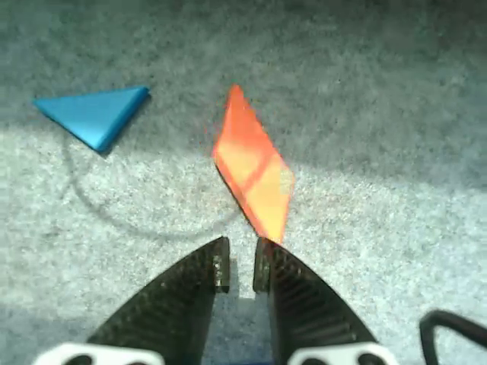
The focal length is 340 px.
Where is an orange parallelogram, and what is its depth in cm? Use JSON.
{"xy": [255, 168], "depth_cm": 15.5}
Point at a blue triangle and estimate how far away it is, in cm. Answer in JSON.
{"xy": [95, 114], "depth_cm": 14.5}
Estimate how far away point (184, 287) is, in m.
0.099
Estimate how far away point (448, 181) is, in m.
0.164
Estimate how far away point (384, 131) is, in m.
0.163
